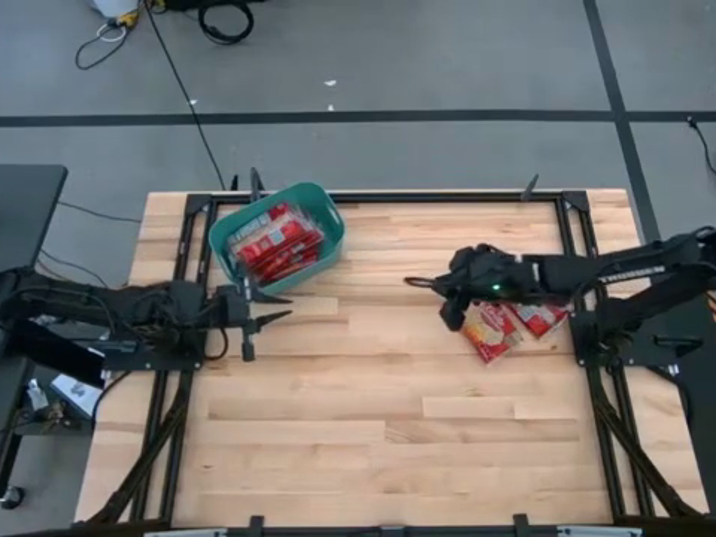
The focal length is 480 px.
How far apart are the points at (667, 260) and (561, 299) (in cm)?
15.8
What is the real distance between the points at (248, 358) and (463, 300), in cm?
39.4
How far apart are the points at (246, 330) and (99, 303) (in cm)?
24.4
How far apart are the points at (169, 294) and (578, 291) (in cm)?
64.3
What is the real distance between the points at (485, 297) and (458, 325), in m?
0.07
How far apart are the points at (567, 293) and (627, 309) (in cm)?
20.3
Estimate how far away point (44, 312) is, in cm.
84.6
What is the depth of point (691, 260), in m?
0.67
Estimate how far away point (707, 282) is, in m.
0.69
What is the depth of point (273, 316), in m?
0.86
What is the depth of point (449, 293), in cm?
87.5
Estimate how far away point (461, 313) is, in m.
0.85
